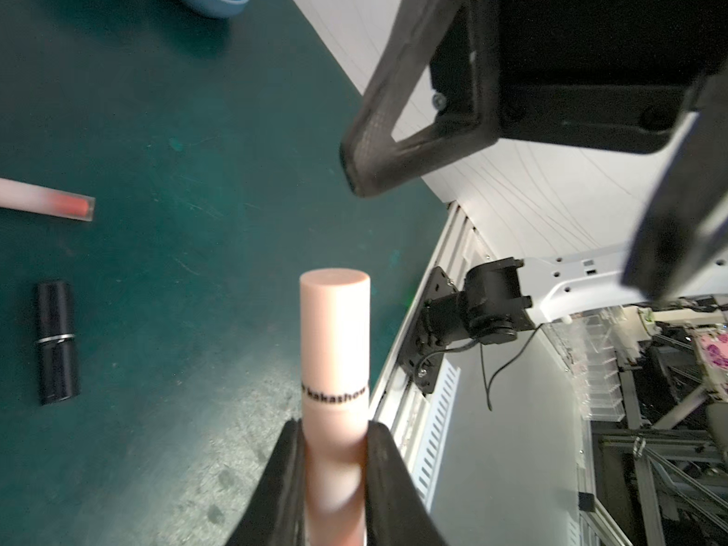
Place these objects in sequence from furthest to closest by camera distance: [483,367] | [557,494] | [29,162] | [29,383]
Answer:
[557,494] > [483,367] > [29,162] > [29,383]

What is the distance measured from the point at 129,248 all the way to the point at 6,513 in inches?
6.71

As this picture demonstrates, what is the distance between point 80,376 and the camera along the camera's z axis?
0.665 feet

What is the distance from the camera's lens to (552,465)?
2.061ft

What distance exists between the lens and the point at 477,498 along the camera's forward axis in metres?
0.452

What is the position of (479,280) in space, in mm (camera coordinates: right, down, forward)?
(142, 8, 407)

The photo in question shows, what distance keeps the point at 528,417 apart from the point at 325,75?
0.681 meters

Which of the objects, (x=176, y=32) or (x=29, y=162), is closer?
(x=29, y=162)

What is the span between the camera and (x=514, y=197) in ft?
2.066

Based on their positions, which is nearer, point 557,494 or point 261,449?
point 261,449

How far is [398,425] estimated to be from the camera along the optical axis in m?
0.388

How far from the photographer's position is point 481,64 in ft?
0.359

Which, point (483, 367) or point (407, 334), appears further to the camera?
point (483, 367)

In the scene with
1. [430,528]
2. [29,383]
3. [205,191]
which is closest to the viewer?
[430,528]

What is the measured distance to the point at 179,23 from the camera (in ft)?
1.128

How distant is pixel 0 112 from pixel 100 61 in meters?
0.098

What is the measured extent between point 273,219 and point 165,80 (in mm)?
177

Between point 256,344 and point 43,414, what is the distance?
154mm

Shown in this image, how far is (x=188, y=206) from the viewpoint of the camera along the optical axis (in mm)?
290

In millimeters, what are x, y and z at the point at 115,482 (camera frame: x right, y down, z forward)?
(-170, 133, 202)

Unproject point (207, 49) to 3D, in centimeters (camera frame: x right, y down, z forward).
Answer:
(-19.3, -25.8, 36.1)

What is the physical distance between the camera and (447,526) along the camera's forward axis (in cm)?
39.7

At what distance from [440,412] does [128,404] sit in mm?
372
